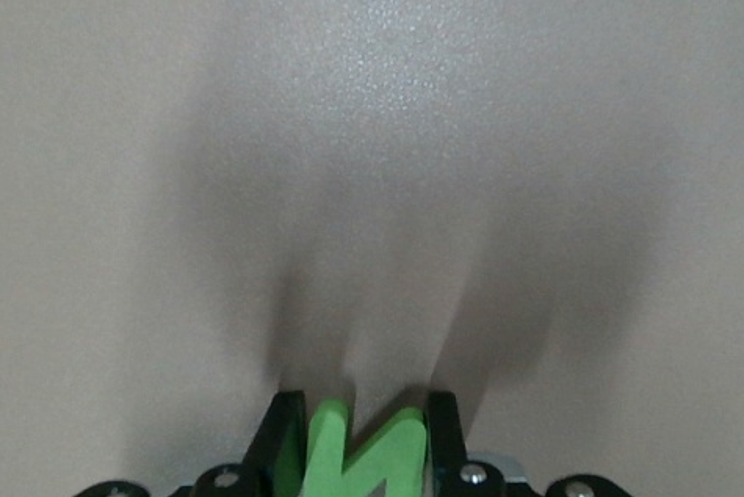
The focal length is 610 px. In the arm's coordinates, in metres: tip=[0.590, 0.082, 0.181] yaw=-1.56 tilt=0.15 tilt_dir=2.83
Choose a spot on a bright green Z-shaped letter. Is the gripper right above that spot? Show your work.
Bright green Z-shaped letter: at (367, 467)
Going straight down, the gripper lands at: (363, 422)
Error right in the picture ≈ 0.002 m
Error up in the picture ≈ -0.002 m
Picture right, in the arm's axes = (cos(yaw), sin(yaw)) = (cos(-1.56), sin(-1.56)) = (0.011, -1.000)
Picture up, in the arm's axes = (-sin(yaw), cos(yaw)) = (1.000, 0.011)
Move = error right × picture right + error up × picture up = 0.002 × (0.011, -1.000) + (-0.002) × (1.000, 0.011) = (-0.002, -0.002) m
New position = tip + move = (0.590, 0.082) + (-0.002, -0.002) = (0.588, 0.080) m
Distance to move = √((-0.002)² + (-0.002)²) = 0.003 m
Lined up (within 0.02 m)? 0.003 < 0.02, so yes
